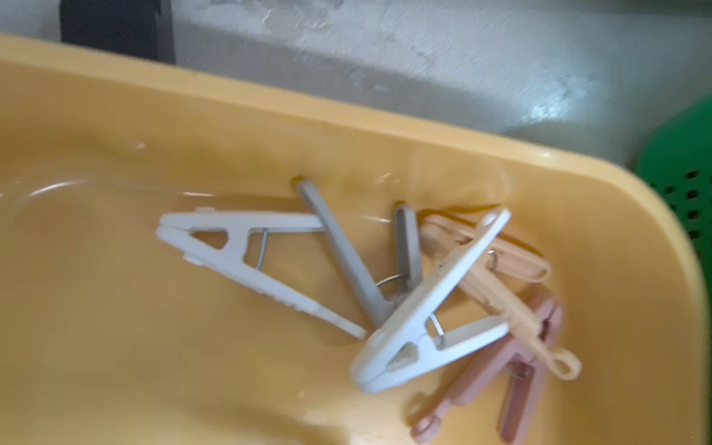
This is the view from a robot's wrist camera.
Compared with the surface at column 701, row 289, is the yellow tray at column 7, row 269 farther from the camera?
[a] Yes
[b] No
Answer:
a
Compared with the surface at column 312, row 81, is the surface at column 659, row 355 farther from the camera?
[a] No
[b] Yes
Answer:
a
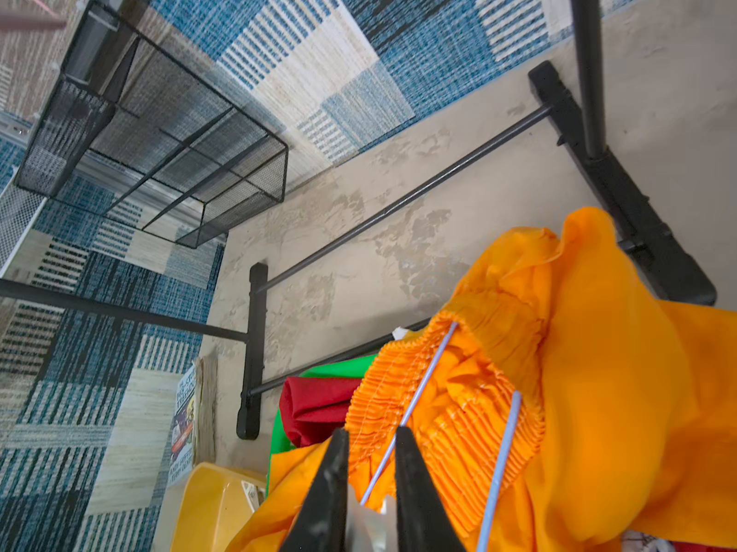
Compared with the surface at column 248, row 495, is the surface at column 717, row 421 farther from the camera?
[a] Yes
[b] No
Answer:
b
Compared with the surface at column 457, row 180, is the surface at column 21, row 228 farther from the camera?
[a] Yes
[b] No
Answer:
a
